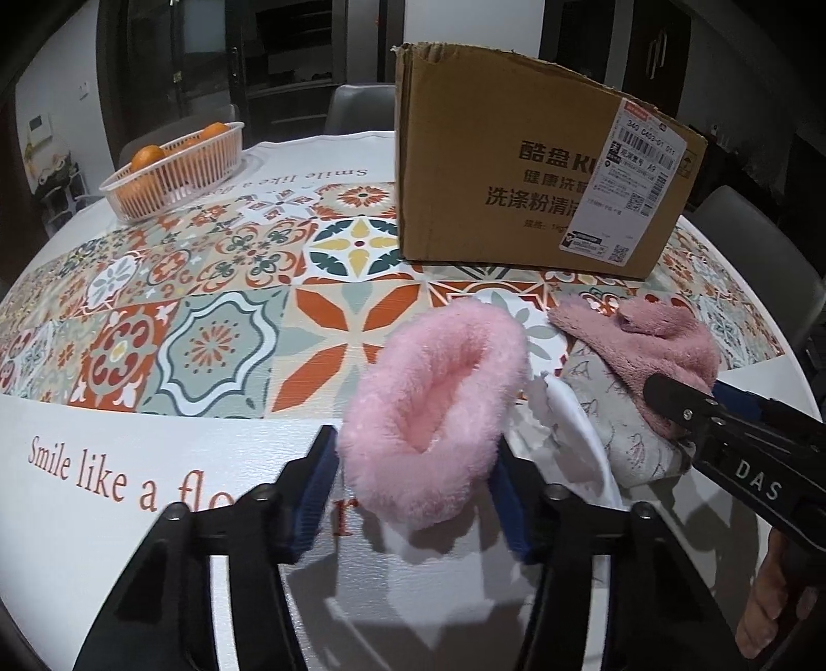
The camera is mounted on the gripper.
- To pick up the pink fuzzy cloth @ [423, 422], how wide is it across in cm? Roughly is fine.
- Somewhere near 5 cm.
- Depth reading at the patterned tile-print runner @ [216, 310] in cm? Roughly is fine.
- It's about 18 cm away.
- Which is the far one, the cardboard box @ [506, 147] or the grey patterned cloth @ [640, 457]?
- I think the cardboard box.
